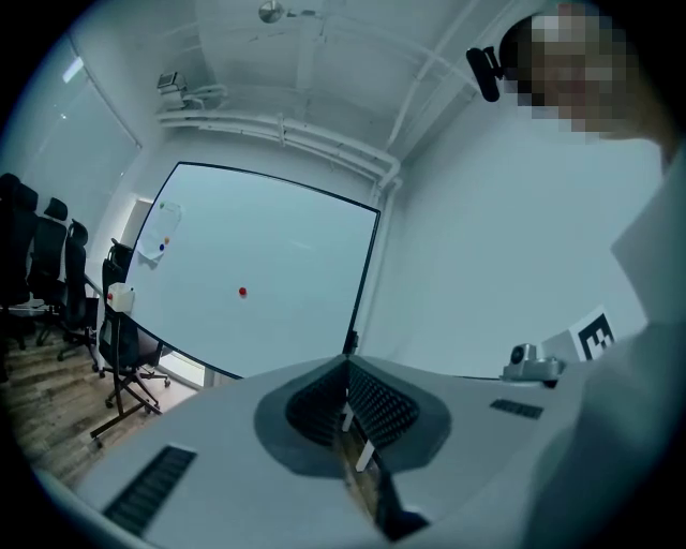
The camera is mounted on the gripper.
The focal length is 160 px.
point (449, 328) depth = 883 millimetres
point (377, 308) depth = 1603 millimetres
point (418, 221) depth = 1526 millimetres
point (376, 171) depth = 1589 millimetres
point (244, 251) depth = 589 millimetres
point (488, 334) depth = 644 millimetres
